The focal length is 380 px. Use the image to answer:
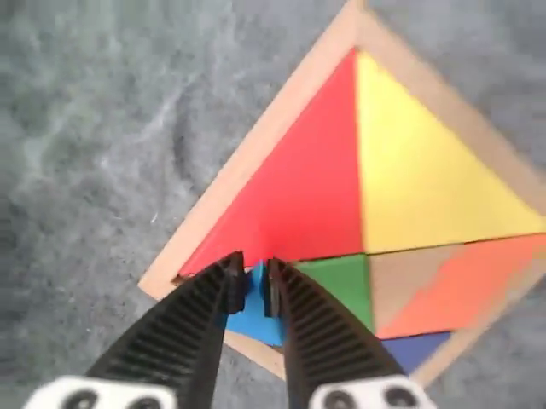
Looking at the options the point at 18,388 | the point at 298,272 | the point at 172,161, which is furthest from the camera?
the point at 18,388

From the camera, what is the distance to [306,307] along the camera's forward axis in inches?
4.06

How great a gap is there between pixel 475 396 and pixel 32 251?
7.74 inches

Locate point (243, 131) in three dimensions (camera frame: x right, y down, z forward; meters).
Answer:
(-0.014, -0.026, 0.137)

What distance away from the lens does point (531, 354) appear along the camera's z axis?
0.168 m

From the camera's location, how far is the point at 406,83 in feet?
0.411

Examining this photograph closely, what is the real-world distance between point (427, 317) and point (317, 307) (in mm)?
69

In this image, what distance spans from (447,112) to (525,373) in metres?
0.126

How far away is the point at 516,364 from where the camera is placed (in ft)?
0.556

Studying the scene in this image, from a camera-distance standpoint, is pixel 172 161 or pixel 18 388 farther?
pixel 18 388

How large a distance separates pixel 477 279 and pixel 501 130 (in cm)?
5.6

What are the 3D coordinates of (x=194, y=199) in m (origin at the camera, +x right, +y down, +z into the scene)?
(-0.033, -0.002, 0.144)

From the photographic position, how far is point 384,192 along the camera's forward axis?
0.135m

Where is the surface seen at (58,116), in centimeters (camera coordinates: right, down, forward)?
(-7.7, -3.1, 13.4)

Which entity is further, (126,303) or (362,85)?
(126,303)

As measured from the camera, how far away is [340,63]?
123mm

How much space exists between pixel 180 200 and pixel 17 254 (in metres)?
0.067

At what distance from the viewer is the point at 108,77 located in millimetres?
130

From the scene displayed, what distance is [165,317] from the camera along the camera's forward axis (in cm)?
9.3

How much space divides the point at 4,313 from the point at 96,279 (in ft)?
0.137

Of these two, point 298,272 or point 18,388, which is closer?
point 298,272

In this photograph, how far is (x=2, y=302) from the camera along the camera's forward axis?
0.154m

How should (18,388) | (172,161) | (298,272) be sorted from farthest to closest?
(18,388)
(172,161)
(298,272)
